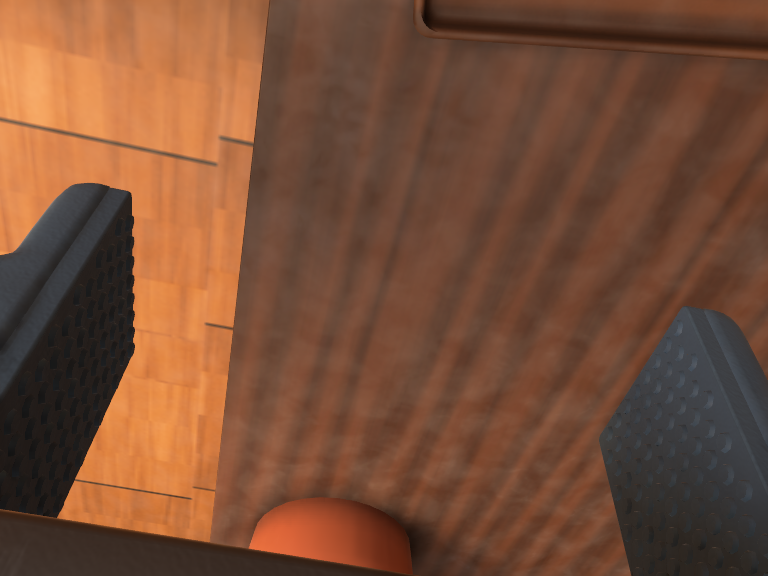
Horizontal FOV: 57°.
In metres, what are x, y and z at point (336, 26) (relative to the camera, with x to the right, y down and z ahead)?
(-0.037, -0.201, 0.545)

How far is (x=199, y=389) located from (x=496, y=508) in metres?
0.727

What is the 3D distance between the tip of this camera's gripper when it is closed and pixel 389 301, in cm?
58.4

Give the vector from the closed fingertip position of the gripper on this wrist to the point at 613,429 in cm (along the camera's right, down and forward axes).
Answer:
(4.4, 2.1, 1.0)

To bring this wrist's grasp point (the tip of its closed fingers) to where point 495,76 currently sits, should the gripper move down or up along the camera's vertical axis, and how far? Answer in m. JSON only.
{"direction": "up", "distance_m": 0.176}

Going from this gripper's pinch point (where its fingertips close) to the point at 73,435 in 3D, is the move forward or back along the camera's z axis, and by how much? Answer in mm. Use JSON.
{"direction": "back", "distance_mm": 22}

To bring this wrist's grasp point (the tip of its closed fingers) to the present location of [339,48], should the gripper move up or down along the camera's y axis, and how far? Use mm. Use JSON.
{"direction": "up", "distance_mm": 196}

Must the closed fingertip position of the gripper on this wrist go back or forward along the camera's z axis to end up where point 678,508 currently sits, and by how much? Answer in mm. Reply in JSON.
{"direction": "back", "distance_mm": 18}

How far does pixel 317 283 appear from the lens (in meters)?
0.705

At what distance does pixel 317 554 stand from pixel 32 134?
29.83 inches

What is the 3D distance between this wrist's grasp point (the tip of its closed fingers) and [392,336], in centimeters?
61.6

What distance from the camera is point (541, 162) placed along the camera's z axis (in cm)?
61.0

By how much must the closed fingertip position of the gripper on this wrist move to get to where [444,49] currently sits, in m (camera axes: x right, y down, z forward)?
(0.045, -0.194, 0.422)

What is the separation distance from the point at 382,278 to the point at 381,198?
92 mm

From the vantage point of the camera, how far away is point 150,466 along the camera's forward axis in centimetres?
159.7

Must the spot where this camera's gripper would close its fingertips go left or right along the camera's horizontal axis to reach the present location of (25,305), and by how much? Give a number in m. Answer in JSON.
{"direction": "left", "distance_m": 0.047}

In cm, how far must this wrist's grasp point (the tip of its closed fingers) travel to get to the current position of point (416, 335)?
61.4

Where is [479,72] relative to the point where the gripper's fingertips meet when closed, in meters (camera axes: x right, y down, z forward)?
(0.074, -0.179, 0.432)

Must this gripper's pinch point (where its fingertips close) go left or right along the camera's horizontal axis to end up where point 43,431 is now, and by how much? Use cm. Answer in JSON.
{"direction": "left", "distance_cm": 4.8}

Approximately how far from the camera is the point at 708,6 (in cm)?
52.1
